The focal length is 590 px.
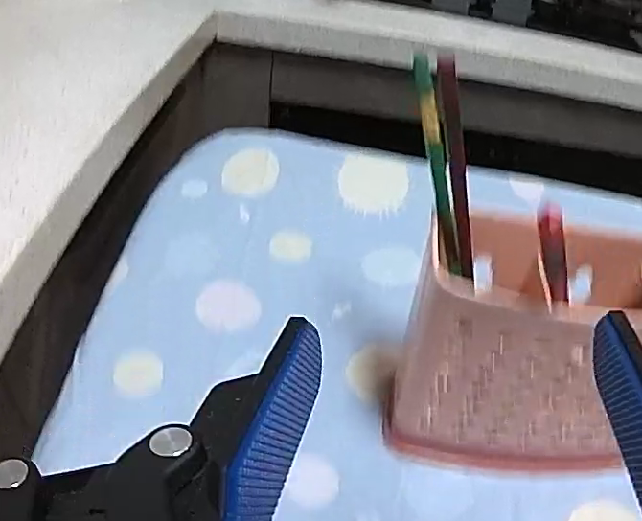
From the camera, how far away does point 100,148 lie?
0.439m

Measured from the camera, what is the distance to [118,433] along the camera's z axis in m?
0.321

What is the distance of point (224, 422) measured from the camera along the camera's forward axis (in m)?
0.093

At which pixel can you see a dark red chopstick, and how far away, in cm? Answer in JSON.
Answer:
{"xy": [456, 161], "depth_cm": 25.8}

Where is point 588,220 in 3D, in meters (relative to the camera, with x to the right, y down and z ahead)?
(0.244, -0.033, 0.500)

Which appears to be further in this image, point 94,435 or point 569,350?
point 94,435

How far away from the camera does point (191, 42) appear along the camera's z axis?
1.990ft

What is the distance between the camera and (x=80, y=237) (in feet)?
1.448

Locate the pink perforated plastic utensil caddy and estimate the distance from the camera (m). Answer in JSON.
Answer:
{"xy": [529, 372], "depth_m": 0.269}

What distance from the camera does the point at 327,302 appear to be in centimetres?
41.9

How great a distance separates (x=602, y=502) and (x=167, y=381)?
272mm

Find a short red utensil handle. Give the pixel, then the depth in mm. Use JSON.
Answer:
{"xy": [553, 252], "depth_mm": 232}

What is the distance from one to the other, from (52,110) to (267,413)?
0.456m

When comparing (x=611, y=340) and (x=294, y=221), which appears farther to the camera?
(x=294, y=221)

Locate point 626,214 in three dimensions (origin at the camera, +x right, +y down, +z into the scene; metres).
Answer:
(0.290, -0.039, 0.510)

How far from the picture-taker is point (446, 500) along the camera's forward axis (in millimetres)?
313

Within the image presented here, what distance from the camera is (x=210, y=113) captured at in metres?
0.782

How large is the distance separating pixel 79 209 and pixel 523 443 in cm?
34.2

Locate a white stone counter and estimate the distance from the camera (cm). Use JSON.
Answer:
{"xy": [2, 85], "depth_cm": 48.7}

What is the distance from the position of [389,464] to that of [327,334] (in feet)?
0.335

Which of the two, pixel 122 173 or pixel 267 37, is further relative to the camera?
pixel 267 37
